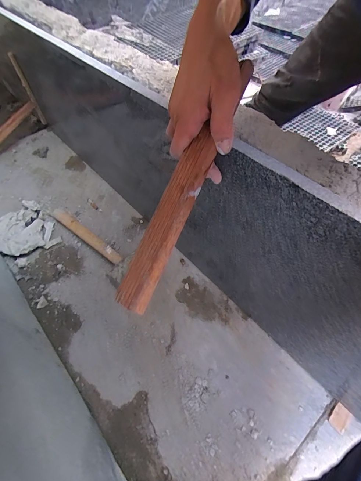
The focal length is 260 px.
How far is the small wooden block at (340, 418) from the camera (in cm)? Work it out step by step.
Opposite edges: (347, 409), (333, 428)
Real size ≈ 4.3 cm
Apparent size = √((347 - 333)² + (428 - 409)²) = 24 px
Distance from the camera = focal length · real size / apparent size = 260 · 4.3 / 24 = 46.6 cm
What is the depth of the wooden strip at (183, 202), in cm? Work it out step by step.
Opposite edges: (241, 61), (129, 310)
Real size ≈ 30.6 cm
Apparent size = √((241 - 129)² + (310 - 61)²) = 273 px
Distance from the camera = focal length · real size / apparent size = 260 · 30.6 / 273 = 29.1 cm
